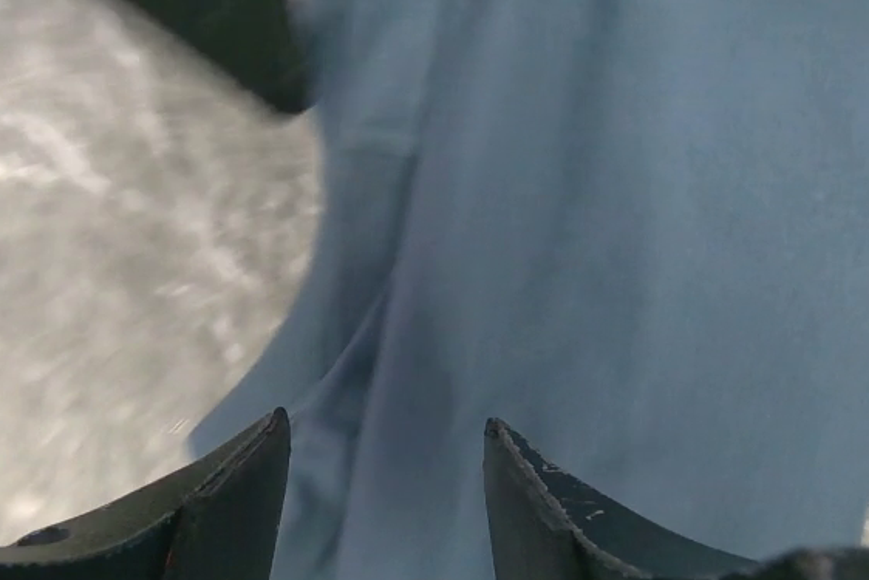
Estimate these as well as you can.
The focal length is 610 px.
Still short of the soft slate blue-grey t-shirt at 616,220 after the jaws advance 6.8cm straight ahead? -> Yes.
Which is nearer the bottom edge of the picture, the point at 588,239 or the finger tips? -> The finger tips.
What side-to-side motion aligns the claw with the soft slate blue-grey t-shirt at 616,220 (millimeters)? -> Right 76mm.
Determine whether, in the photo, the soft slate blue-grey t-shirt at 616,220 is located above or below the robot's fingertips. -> Above.
